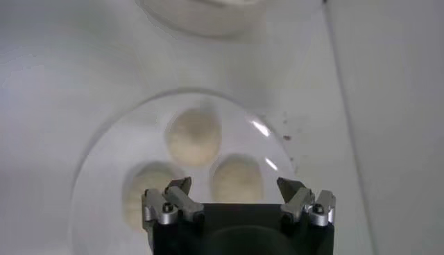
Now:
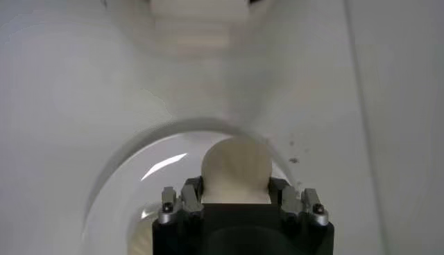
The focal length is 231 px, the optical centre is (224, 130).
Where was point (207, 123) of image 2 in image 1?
[209, 94]
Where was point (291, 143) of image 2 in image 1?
[285, 122]
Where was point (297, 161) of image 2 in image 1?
[290, 138]
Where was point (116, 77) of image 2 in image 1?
[124, 41]
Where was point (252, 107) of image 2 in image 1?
[250, 86]
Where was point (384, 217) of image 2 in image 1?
[368, 201]
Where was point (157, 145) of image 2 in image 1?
[162, 103]
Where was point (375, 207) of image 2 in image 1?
[359, 193]
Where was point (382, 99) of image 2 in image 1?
[361, 90]
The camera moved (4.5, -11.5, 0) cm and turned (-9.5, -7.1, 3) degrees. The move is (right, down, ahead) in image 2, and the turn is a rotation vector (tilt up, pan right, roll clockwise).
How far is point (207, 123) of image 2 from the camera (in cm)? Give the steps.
Same point in image 1: (209, 94)
Lens distortion: small
Corrected for the turn = (209, 94) rotated by (9.5, 7.1, -3) degrees = (235, 53)
Disparity in y = 53 - 123 = -70 px
Pixels from centre = 53 - 130 = -77 px
Depth = (focal length * move down - pixels from centre * move ahead) / disparity = (231 * (-11.5) - (-77) * 0) / (-70) = (-2656.5 - 0) / (-70) = -2656.5 / (-70) = 38.0 cm
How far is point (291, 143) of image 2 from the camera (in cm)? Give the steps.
Same point in image 1: (285, 122)
Lens distortion: small
Corrected for the turn = (285, 122) rotated by (9.5, 7.1, -3) degrees = (317, 78)
Disparity in y = 78 - 143 = -65 px
Pixels from centre = 78 - 130 = -52 px
Depth = (focal length * move down - pixels from centre * move ahead) / disparity = (231 * (-11.5) - (-52) * 0) / (-65) = (-2656.5 - 0) / (-65) = -2656.5 / (-65) = 40.9 cm
